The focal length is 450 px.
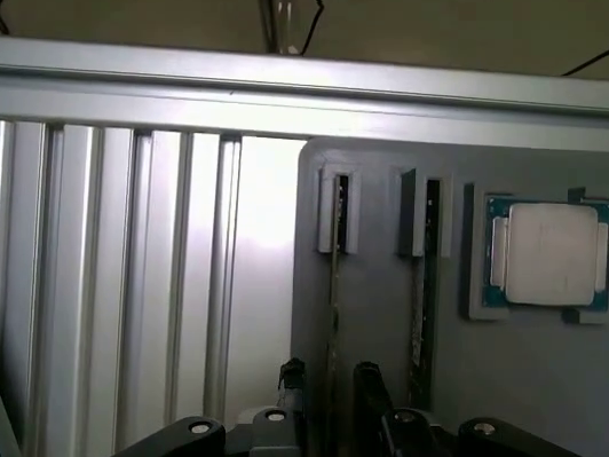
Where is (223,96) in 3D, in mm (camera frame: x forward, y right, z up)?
(204, -36, 59)

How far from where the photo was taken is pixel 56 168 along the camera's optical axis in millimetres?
199

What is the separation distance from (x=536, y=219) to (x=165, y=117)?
0.163 meters

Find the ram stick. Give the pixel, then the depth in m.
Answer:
(335, 298), 0.193 m

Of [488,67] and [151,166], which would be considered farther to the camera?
[488,67]

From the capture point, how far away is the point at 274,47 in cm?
58.6

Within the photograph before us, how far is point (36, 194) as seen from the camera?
19.6cm

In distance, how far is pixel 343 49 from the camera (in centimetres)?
104.5

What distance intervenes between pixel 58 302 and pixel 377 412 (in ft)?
0.497

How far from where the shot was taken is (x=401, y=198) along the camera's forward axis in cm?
19.7

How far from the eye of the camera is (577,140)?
207 mm

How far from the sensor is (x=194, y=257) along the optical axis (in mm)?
199

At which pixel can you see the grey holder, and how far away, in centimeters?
(522, 389), 19.7 centimeters

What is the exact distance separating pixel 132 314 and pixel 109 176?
2.44 inches

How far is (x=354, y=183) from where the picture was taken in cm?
17.9

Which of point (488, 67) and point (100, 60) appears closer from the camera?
point (100, 60)

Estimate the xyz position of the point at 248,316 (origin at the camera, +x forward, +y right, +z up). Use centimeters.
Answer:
(19.8, -2.5, -3.9)

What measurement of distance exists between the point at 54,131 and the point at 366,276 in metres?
0.154
